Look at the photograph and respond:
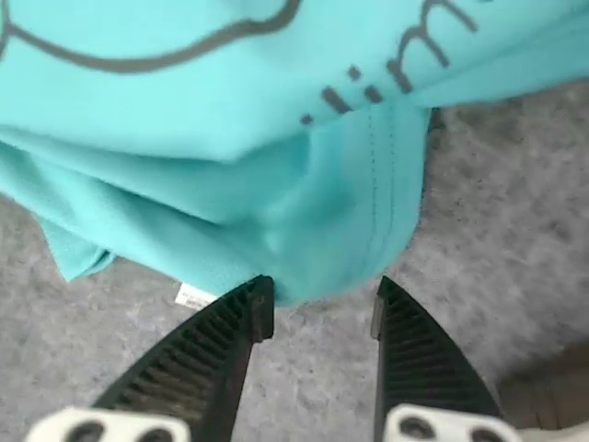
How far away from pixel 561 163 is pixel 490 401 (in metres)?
0.089

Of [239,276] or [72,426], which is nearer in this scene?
[72,426]

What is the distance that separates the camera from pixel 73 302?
0.532 feet

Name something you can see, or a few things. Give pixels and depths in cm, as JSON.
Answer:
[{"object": "white tag", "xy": [194, 296], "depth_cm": 15.9}]

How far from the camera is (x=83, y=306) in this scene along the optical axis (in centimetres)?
16.3

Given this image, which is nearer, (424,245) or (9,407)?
(424,245)

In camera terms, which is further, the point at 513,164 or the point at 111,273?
the point at 111,273

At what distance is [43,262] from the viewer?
6.10 inches

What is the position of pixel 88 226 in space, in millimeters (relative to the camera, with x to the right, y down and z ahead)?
(-68, 2, 133)

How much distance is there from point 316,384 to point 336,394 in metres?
0.010

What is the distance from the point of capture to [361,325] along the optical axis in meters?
0.165

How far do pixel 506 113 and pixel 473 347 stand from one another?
3.66 inches

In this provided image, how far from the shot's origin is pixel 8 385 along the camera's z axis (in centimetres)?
18.2

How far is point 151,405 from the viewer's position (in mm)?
81

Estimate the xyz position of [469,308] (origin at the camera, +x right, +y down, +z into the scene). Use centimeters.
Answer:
(6.4, 3.4, 16.0)

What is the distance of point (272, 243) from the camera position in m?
0.138

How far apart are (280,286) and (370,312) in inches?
1.65

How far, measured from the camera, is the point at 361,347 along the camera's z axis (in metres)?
0.169
